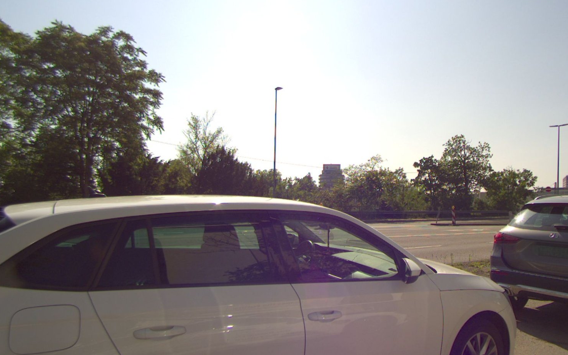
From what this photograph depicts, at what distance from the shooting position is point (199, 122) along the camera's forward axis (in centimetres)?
3284

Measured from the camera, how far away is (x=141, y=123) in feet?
90.6

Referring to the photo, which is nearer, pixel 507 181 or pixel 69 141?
pixel 69 141

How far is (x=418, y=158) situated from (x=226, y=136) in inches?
946

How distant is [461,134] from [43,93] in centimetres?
4468

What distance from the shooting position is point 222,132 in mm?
34979

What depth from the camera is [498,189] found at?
47.0 m

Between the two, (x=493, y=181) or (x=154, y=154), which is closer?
(x=154, y=154)

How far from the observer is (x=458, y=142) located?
158ft

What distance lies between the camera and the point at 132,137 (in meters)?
27.5

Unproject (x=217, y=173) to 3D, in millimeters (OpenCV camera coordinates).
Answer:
(-5392, -306, 31761)

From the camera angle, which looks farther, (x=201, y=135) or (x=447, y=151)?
(x=447, y=151)

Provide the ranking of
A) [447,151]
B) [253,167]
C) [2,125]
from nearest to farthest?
[2,125]
[253,167]
[447,151]

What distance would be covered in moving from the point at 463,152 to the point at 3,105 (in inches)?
1828

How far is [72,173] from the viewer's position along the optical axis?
27.7 meters

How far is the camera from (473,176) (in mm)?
46670

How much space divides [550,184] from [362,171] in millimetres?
21972

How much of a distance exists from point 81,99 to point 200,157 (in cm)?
924

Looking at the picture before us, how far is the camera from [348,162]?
45546 mm

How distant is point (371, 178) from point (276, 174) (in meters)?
10.4

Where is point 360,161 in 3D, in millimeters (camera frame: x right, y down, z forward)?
(9275, -1863, 45540)

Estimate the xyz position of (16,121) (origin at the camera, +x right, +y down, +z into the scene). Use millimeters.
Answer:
(-15513, -3052, 23705)

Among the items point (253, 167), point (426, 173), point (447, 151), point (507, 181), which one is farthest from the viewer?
point (507, 181)
